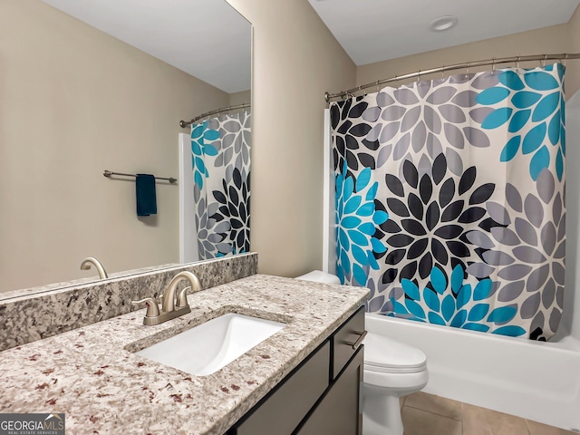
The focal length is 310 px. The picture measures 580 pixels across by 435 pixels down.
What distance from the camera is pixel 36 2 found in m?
0.74

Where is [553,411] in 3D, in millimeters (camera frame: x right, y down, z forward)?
(1384, 1022, 1626)

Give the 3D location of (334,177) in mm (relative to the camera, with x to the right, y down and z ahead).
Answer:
(334, -300, 2301)

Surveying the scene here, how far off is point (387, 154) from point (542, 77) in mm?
880

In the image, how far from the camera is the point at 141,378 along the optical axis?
567 mm

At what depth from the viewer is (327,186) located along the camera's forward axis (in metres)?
2.29

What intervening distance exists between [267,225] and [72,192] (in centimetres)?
95

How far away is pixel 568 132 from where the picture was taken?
1.89m

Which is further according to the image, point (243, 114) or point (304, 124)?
point (304, 124)

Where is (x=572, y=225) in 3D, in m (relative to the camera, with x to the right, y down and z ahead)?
(1.69, 0.05, 1.86)

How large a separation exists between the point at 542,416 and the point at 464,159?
144cm

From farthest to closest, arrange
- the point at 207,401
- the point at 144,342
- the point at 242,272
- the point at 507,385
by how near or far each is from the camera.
1. the point at 507,385
2. the point at 242,272
3. the point at 144,342
4. the point at 207,401

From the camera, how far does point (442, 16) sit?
2.12m

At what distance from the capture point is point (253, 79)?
1.49m

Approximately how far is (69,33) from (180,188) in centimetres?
53

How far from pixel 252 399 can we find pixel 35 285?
622 mm

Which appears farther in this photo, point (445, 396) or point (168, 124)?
point (445, 396)

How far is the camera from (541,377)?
5.42ft

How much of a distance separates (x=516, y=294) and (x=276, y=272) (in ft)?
4.45

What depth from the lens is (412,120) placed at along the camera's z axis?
1.94m

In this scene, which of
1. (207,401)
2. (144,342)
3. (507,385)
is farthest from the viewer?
(507,385)

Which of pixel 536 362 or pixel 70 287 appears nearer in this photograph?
pixel 70 287

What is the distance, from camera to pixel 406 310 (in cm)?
203
